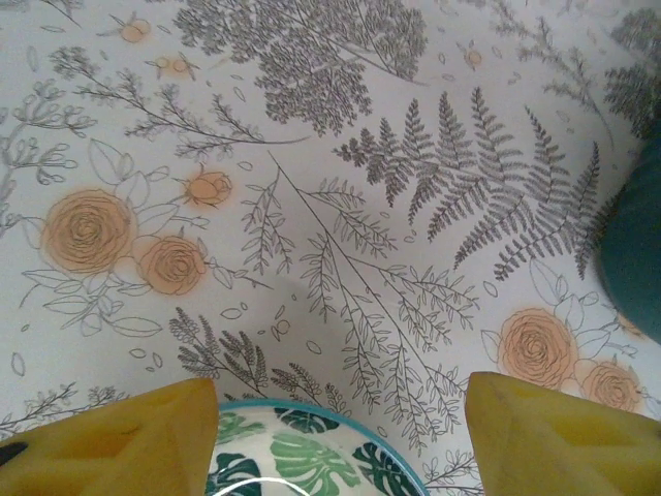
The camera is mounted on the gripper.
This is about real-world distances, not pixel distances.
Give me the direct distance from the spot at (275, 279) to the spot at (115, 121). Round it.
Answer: About 11 centimetres
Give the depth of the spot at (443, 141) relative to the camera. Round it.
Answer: About 21 centimetres
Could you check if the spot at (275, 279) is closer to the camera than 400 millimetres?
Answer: Yep
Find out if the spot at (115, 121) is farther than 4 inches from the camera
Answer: Yep
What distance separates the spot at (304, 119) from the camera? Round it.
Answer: About 20 centimetres
